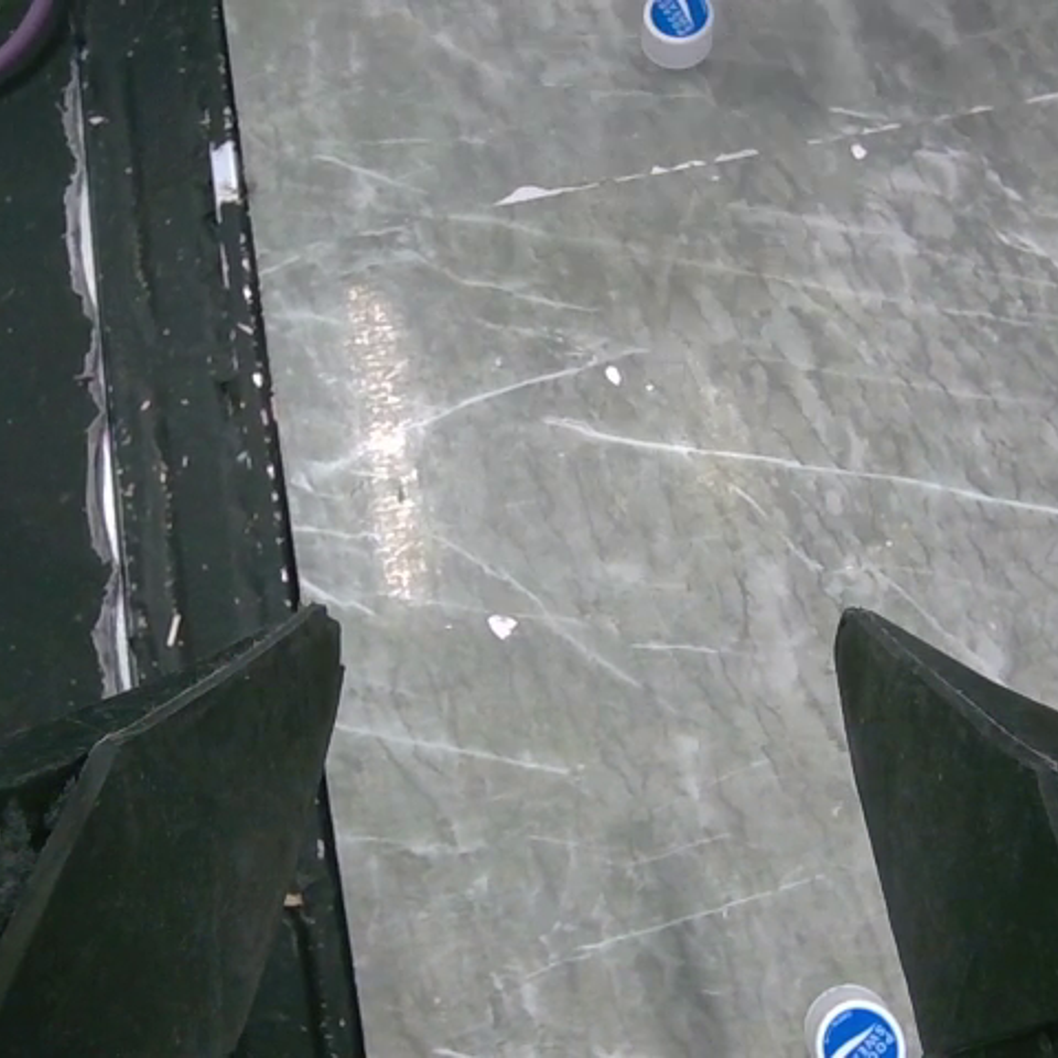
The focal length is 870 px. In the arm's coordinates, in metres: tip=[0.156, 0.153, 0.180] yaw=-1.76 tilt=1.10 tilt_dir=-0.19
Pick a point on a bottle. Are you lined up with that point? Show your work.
Bottle: at (851, 1023)
Where the gripper would land, going straight down: (611, 680)
Gap right in the picture ~ 0.079 m
Gap up in the picture ~ -0.112 m
Picture right, in the arm's axes = (cos(yaw), sin(yaw)) = (cos(-1.76), sin(-1.76)) = (-0.188, -0.982)
Picture up, in the arm's axes = (-sin(yaw), cos(yaw)) = (0.982, -0.188)
Move = gap right * picture right + gap up * picture up = 0.079 * (-0.188, -0.982) + (-0.112) * (0.982, -0.188) = (-0.125, -0.057) m
Target = tip + move = (0.156, 0.153) + (-0.125, -0.057) = (0.031, 0.096) m
Distance to move = sqrt((-0.125)**2 + (-0.057)**2) = 0.137 m
Lined up (within 0.02 m)? 0.137 >= 0.02, so no
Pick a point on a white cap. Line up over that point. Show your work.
White cap: at (691, 38)
Where the gripper would land, going straight down: (611, 680)
Gap right in the picture ~ 0.034 m
Gap up in the picture ~ 0.261 m
Picture right, in the arm's axes = (cos(yaw), sin(yaw)) = (cos(-1.76), sin(-1.76)) = (-0.188, -0.982)
Picture up, in the arm's axes = (-sin(yaw), cos(yaw)) = (0.982, -0.188)
Move = gap right * picture right + gap up * picture up = 0.034 * (-0.188, -0.982) + 0.261 * (0.982, -0.188) = (0.250, -0.082) m
Target = tip + move = (0.156, 0.153) + (0.250, -0.082) = (0.406, 0.071) m
Distance to move = sqrt(0.250**2 + (-0.082)**2) = 0.263 m
Lined up before the move (within 0.02 m)? 0.263 >= 0.02, so no
